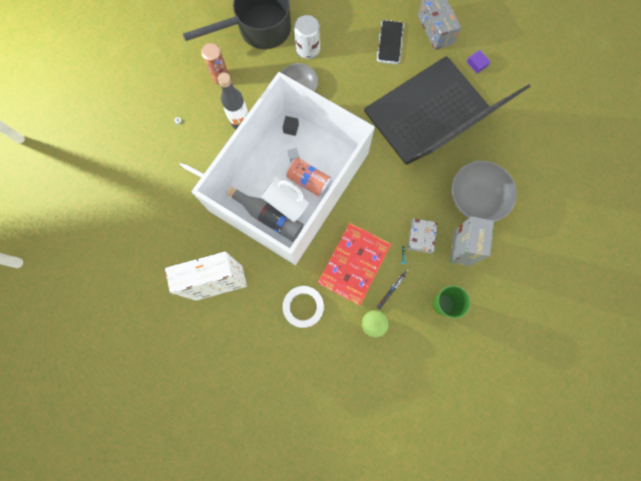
Checking: how far is the cup @ (x=451, y=302) from the pot @ (x=254, y=18)?
=> 1.07 meters
Checking: how far is the book @ (x=354, y=263) from the surface at (x=492, y=199)?
=> 0.45 meters
Checking: how far is the surface at (x=438, y=145) from the surface at (x=571, y=267)?
=> 0.54 meters
Checking: how far is the surface at (x=255, y=127) from the surface at (x=297, y=293)?
=> 0.48 meters
Checking: how far is the surface at (x=118, y=375) from the surface at (x=164, y=343)?
=> 0.14 meters
Distance of the cup @ (x=451, y=302) from camera < 0.89 meters?
=> no
